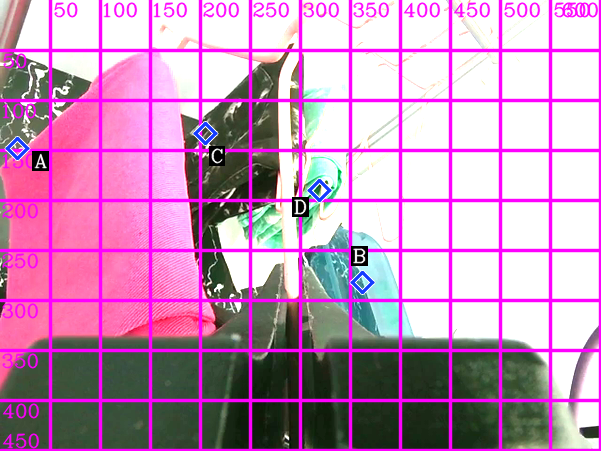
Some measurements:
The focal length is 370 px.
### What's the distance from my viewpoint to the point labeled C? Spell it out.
five hundred thirty-six millimetres

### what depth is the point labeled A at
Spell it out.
five hundred forty-six millimetres

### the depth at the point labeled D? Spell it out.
five hundred one millimetres

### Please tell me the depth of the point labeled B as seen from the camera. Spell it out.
one thousand one millimetres

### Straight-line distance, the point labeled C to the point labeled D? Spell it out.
one hundred ninety-one millimetres

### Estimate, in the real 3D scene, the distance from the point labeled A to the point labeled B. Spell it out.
seven hundred ninety-four millimetres

